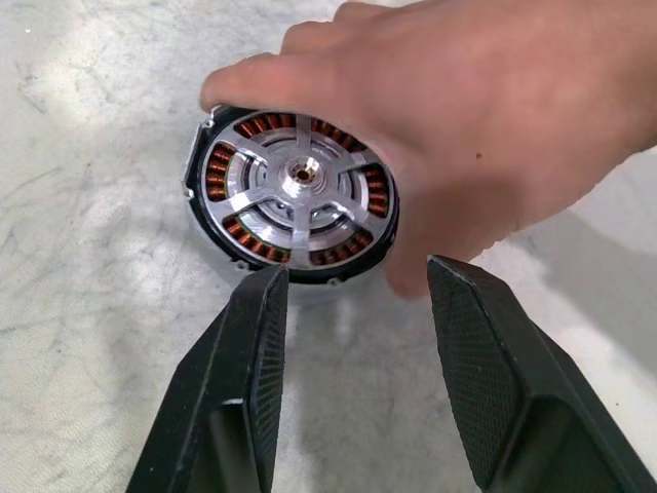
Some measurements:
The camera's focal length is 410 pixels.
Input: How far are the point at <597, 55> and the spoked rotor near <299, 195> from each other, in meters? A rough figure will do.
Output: 0.09 metres.
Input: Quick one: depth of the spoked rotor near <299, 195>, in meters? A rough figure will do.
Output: 0.14 metres.
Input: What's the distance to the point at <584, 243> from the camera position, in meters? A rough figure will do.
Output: 0.20 metres.
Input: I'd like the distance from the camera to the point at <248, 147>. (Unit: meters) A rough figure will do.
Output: 0.15 metres.
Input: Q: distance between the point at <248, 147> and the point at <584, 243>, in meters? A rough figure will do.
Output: 0.17 metres.
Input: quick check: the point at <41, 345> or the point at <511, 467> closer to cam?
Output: The point at <511, 467>.
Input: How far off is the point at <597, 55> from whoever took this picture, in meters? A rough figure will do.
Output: 0.09 metres.
